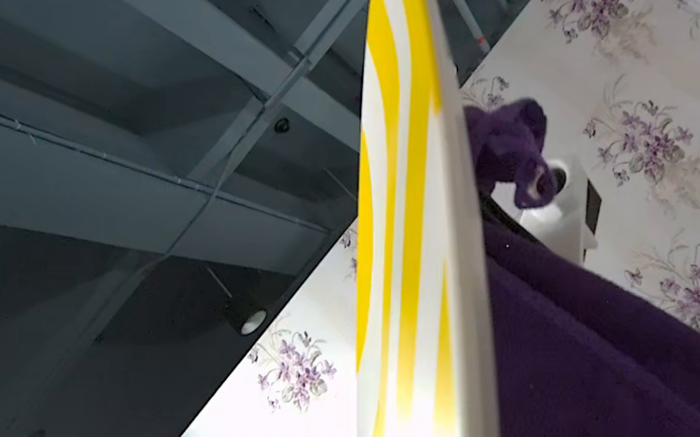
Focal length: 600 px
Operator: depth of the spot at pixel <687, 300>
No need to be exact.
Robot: That's 69 centimetres.
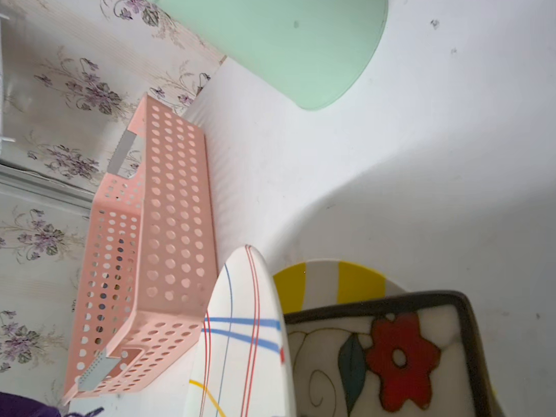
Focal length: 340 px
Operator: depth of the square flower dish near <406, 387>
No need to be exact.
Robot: That's 14 centimetres.
